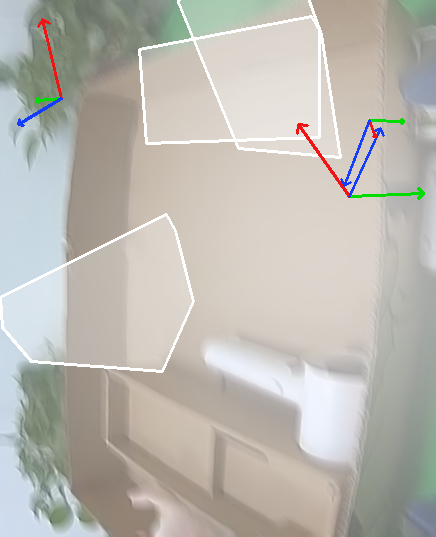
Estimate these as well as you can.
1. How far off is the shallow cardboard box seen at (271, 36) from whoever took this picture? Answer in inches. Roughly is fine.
12 in.
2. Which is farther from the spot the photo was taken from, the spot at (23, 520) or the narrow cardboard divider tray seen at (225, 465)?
The spot at (23, 520).
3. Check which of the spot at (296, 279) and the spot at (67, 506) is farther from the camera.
The spot at (67, 506).
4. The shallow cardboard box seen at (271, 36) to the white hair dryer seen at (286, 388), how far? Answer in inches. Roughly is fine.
9 in.
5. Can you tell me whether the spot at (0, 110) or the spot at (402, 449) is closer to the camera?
The spot at (402, 449).
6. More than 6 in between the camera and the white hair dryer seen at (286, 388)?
Yep.
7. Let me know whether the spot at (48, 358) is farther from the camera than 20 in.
Yep.
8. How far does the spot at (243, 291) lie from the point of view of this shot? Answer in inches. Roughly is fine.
15 in.
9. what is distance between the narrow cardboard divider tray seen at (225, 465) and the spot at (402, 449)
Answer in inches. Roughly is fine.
6 in.
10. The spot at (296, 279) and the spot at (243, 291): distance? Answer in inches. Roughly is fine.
2 in.
